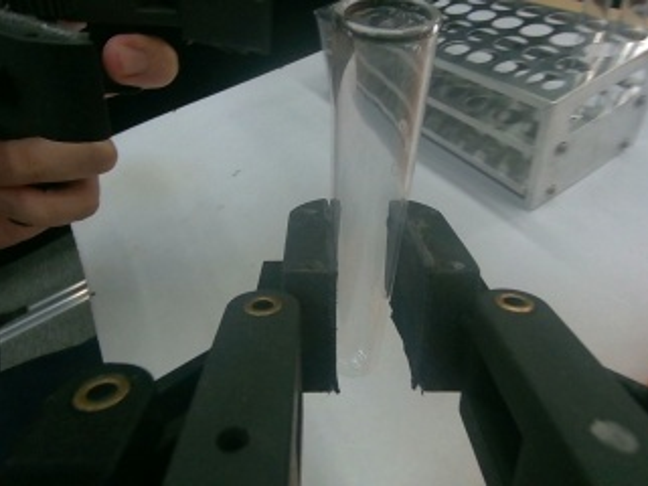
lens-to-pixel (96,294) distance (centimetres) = 29.3
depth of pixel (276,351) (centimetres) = 6.2
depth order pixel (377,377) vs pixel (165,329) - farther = pixel (165,329)
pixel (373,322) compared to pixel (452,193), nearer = pixel (373,322)
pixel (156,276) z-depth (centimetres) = 29.3
